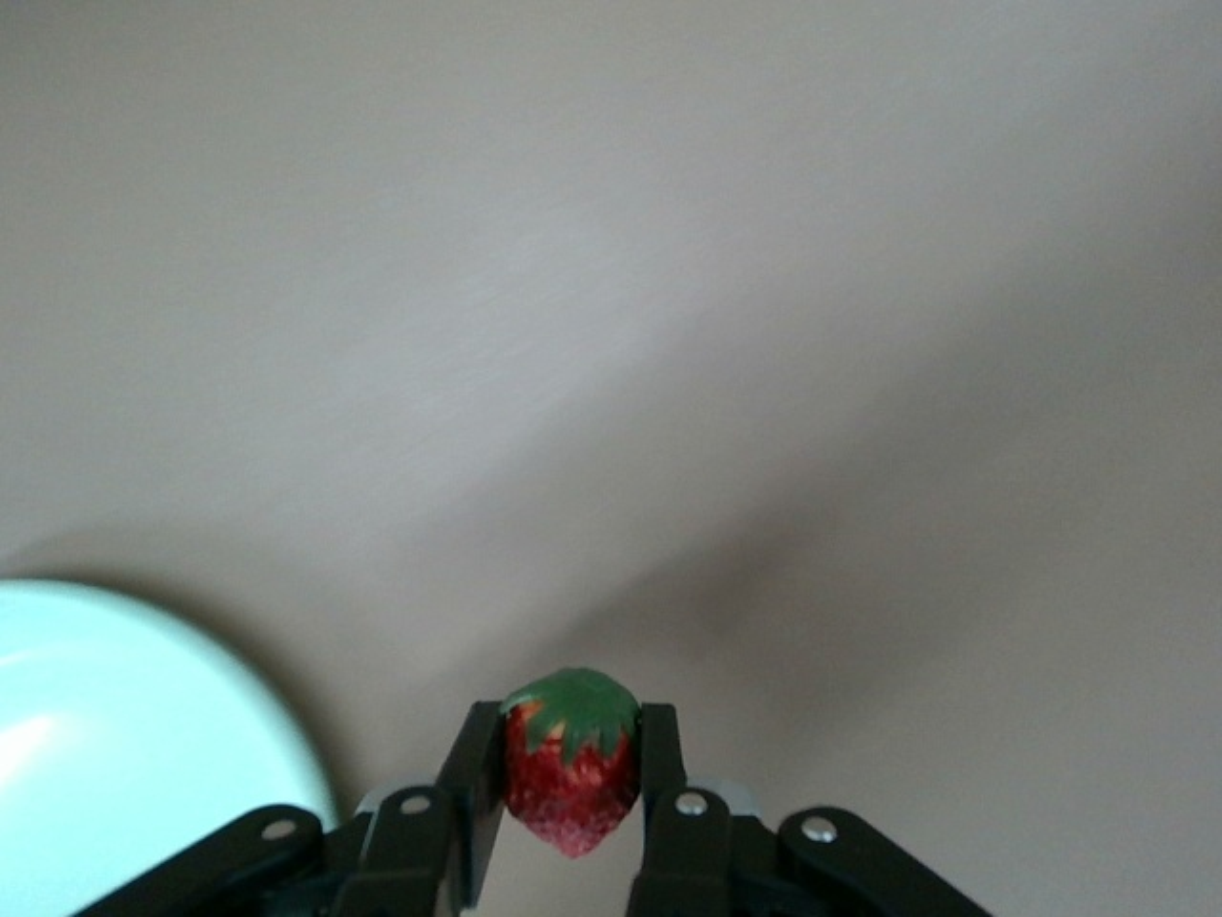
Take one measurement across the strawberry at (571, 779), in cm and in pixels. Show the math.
Real size ≈ 3.7 cm
Edges: (571, 669), (571, 856)
Apparent size = 856 - 669 = 187 px
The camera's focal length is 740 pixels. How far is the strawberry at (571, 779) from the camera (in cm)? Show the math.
Distance from the camera = focal length · real size / apparent size = 740 · 3.7 / 187 = 14.6 cm
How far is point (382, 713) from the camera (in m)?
0.267
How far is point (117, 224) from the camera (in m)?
0.251
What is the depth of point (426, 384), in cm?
25.7
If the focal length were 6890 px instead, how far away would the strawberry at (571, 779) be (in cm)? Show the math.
Distance from the camera = focal length · real size / apparent size = 6890 · 3.7 / 187 = 136.3 cm
